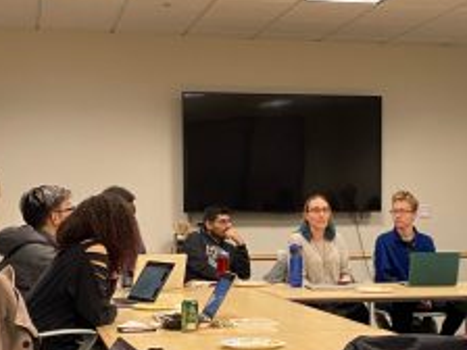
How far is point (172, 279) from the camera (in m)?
5.113
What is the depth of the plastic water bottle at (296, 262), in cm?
573.4
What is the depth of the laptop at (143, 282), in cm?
479.7
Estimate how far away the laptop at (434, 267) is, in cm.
559.0
